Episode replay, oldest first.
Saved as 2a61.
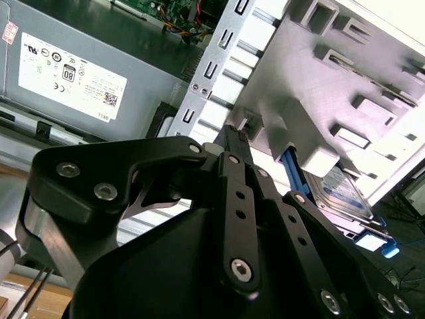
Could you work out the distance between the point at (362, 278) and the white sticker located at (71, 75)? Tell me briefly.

Somewhere around 21.7 centimetres.

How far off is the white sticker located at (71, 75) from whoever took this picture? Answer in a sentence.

The camera is 19.8 centimetres from the white sticker located at (71, 75).

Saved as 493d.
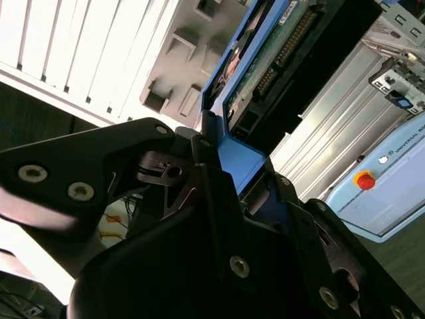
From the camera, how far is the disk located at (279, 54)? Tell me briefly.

11.7 centimetres.

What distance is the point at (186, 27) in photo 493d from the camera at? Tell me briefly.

40.2 centimetres.

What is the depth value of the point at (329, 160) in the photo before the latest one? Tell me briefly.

Approximately 24.5 centimetres.

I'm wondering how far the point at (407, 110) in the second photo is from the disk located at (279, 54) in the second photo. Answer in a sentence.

That's roughly 32.5 centimetres.

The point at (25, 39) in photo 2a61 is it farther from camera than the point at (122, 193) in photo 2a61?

Yes.

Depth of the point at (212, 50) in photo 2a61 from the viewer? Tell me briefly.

About 17.1 centimetres.

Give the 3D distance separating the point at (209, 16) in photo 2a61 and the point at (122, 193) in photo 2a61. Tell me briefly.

Close to 14.6 centimetres.

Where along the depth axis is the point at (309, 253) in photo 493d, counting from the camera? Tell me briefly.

Roughly 8.3 centimetres from the viewpoint.

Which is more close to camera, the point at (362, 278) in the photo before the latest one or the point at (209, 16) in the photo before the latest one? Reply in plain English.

Going with the point at (362, 278) in the photo before the latest one.

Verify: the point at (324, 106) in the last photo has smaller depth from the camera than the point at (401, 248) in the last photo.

Yes.

